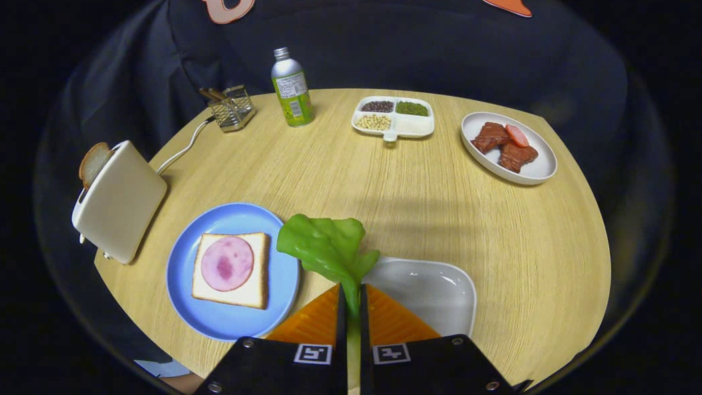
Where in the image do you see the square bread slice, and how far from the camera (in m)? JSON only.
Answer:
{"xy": [258, 270], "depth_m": 0.216}

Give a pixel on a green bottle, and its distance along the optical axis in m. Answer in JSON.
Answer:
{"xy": [291, 89], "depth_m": 0.360}

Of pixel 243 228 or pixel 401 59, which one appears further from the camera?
pixel 401 59

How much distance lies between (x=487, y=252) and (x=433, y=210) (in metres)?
0.096

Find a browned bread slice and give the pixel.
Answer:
(93, 162)

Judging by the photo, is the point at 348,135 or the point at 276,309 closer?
the point at 276,309

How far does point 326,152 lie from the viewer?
37.4 cm

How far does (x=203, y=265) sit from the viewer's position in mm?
214

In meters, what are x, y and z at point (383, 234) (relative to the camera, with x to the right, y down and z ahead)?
(0.040, 0.053, 0.263)

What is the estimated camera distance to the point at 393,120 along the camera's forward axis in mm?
386

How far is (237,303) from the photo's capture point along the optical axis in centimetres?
19.1

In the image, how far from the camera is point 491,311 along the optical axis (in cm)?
17.7

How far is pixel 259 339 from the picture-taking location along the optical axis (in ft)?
0.215

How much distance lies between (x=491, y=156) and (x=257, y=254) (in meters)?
0.396

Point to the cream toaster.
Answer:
(117,203)

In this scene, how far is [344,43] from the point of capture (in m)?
0.493

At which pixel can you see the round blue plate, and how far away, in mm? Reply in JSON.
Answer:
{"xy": [281, 283], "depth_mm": 219}

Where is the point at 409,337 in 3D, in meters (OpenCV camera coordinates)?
(0.026, 0.072, 0.077)

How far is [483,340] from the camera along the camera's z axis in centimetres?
15.5

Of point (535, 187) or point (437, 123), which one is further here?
point (437, 123)

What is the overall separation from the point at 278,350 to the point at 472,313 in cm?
19.4

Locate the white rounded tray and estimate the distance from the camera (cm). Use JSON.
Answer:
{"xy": [441, 290], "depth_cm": 19.7}

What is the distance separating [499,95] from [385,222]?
0.585m
